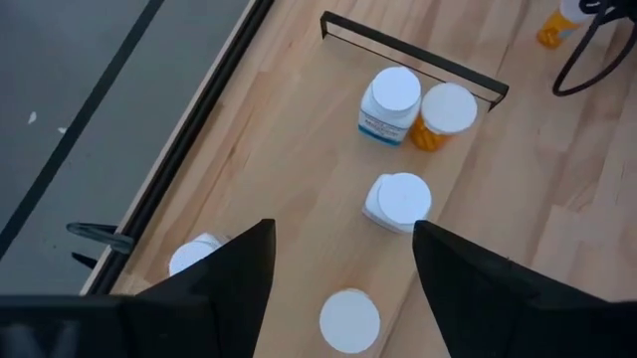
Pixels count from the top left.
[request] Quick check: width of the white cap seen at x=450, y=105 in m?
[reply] About 0.046 meters.
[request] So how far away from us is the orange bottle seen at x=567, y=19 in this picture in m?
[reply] About 0.444 meters.
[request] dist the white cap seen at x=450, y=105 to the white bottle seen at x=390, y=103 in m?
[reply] About 0.055 meters.
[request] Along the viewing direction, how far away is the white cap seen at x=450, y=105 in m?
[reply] About 0.269 meters.
